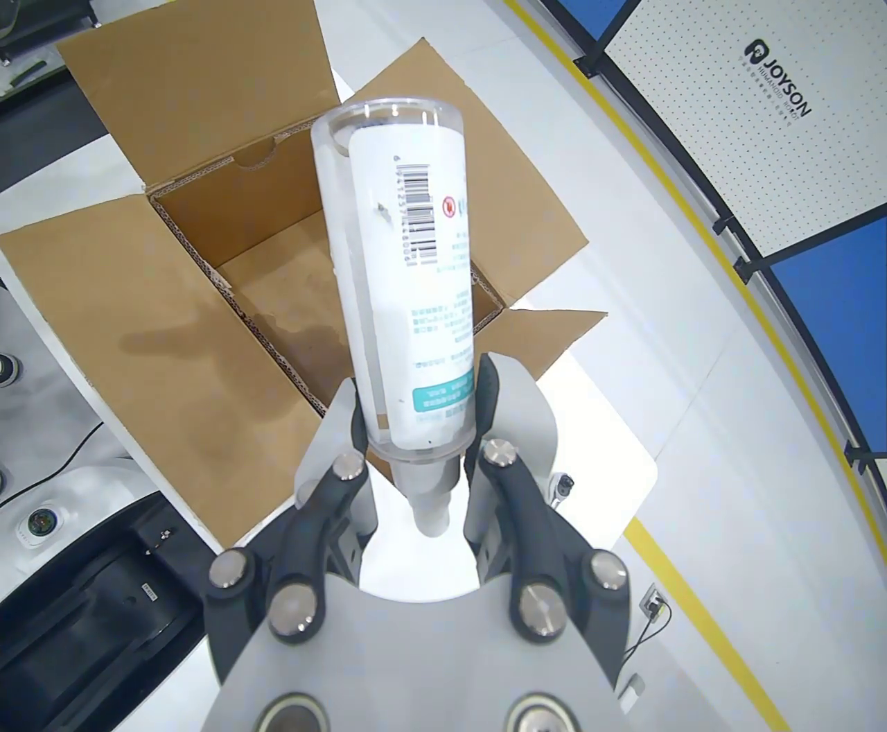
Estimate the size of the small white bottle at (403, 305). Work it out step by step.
Real size ≈ 13.8 cm
Edges: (384, 99), (426, 534)
Size in the image = √((426 - 384)² + (534 - 99)²) = 437 px
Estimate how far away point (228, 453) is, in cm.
24.9
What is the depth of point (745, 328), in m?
1.758
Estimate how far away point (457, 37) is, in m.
1.524
